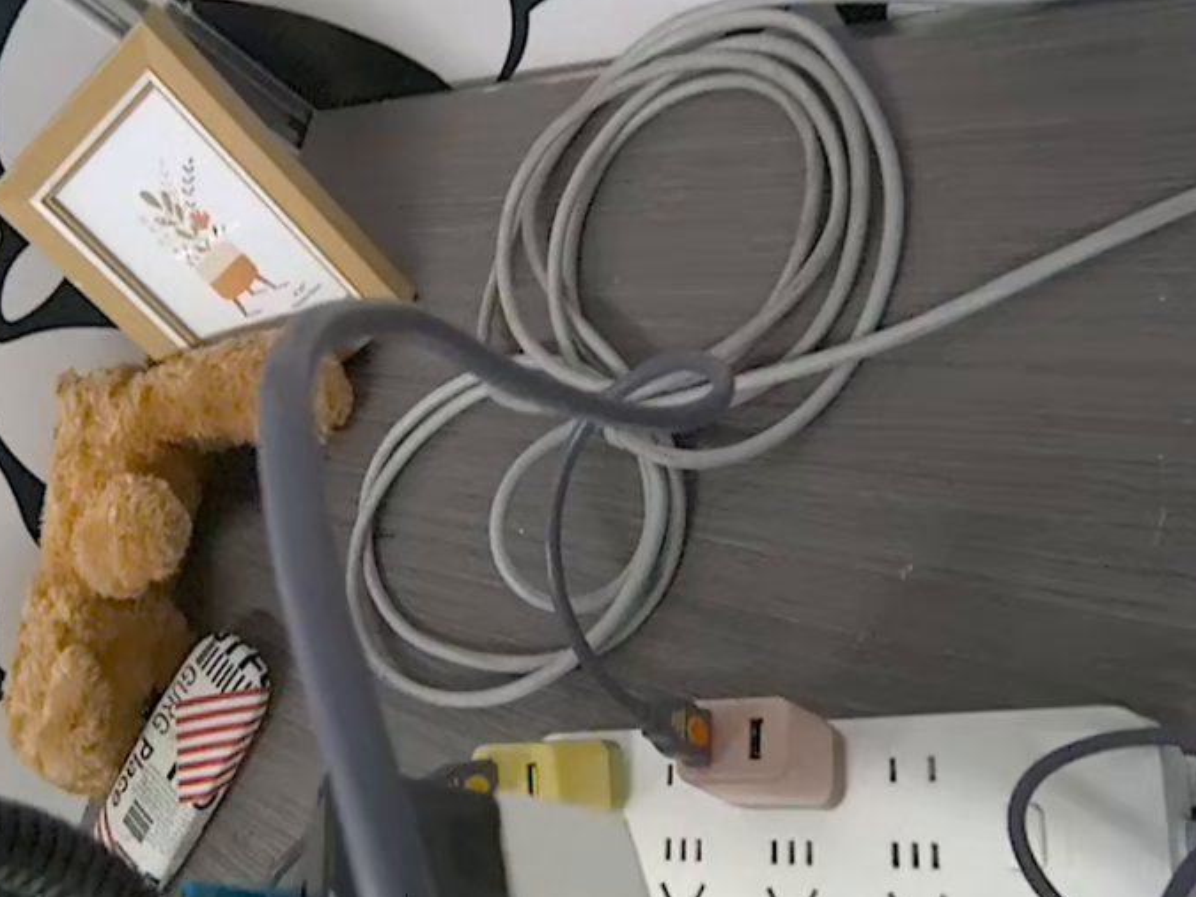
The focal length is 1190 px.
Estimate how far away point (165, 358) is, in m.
0.682
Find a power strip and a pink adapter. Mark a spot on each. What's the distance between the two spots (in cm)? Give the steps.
Power strip: pixel (892, 890), depth ≈ 37.9 cm
Pink adapter: pixel (759, 757), depth ≈ 37.3 cm
Difference in the image plane ≈ 6.0 cm
Depth difference = 37.9 - 37.3 = 0.6 cm
Straight-line distance = sqrt(difference in the image plane^2 + depth difference^2) = sqrt(6.0^2 + 0.6^2) = 6.0 cm
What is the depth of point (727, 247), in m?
0.529
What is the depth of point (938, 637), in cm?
42.0
